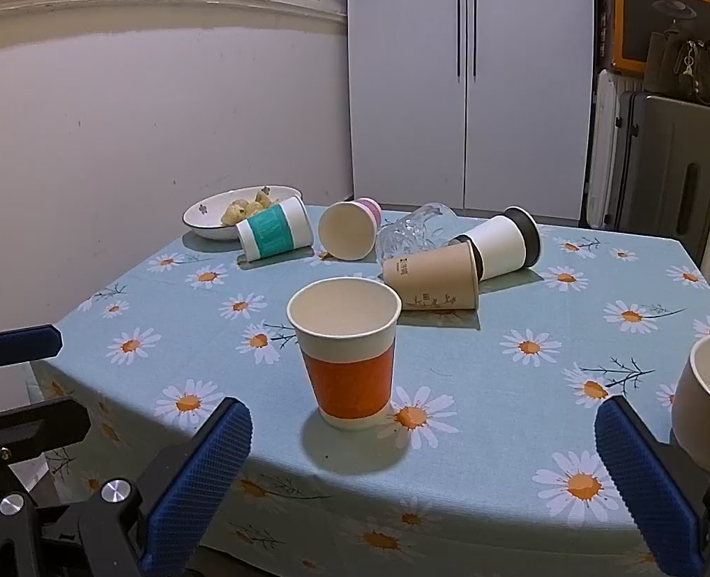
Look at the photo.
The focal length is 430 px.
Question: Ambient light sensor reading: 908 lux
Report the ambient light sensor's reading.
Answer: 908 lux

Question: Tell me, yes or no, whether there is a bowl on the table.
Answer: Yes, there is a bowl on the table.

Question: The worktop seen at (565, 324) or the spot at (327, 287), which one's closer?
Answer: The spot at (327, 287)

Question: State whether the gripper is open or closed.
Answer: Open

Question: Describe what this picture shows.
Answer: Several paper cups, some upright and some lying on their sides, are on a table with a blue daisy-patterned tablecloth, along with a bowl and a clear plastic item, with gripper fingers in the foreground.

